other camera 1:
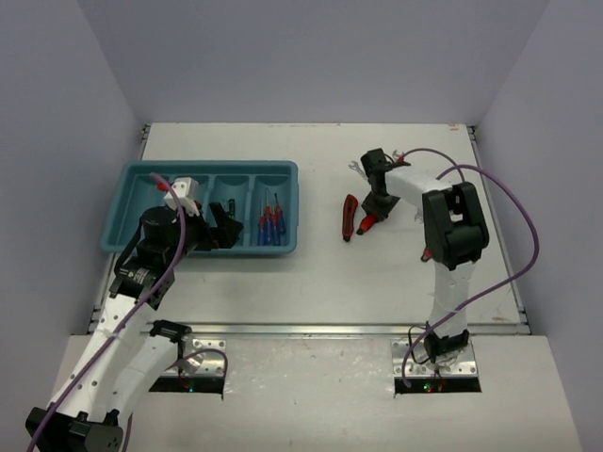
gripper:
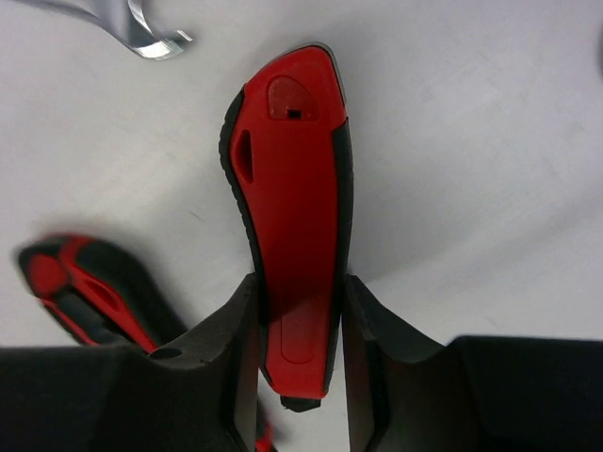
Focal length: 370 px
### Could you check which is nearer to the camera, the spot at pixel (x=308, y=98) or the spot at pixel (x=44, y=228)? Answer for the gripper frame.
The spot at pixel (x=308, y=98)

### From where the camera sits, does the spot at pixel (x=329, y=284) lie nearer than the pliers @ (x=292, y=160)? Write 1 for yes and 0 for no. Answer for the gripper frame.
0

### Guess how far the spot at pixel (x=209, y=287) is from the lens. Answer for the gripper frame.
6.0 inches

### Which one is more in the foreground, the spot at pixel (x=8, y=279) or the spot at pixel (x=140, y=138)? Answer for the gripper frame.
The spot at pixel (x=140, y=138)

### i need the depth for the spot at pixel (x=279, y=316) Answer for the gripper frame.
5.3 inches

